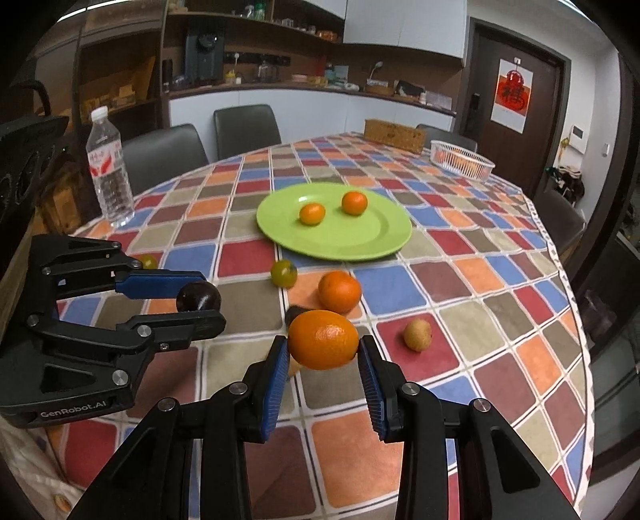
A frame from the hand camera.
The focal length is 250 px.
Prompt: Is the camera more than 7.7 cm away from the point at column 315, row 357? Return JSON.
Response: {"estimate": true}

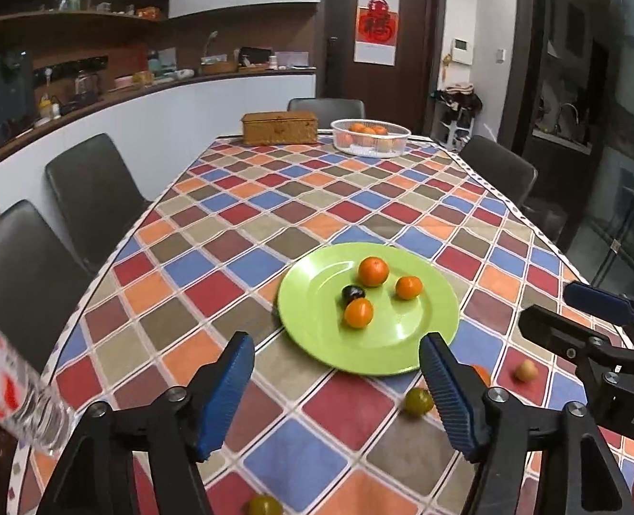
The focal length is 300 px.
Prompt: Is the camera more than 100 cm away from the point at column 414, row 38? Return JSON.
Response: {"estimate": true}

